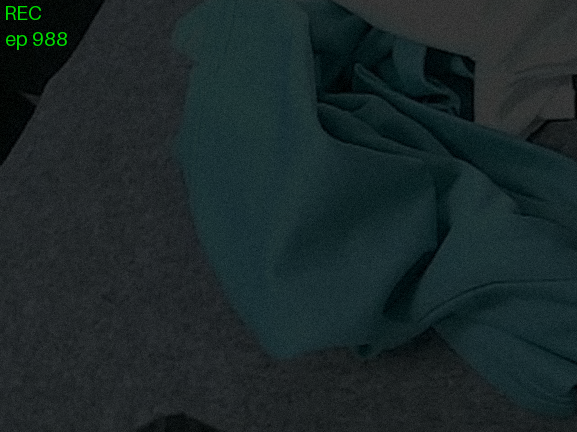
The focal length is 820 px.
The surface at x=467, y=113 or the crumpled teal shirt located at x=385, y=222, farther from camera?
The surface at x=467, y=113 is more distant.
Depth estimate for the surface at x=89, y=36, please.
About 512 millimeters.
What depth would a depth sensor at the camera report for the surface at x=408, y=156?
259 millimeters from the camera.
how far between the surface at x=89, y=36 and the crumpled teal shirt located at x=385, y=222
Best guess: 328 millimeters.
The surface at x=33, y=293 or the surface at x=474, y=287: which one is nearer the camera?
The surface at x=474, y=287 is closest.
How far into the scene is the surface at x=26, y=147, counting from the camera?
About 487 millimeters.
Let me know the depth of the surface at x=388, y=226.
It's about 243 millimeters away.
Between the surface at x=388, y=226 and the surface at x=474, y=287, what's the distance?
That's roughly 30 millimeters.
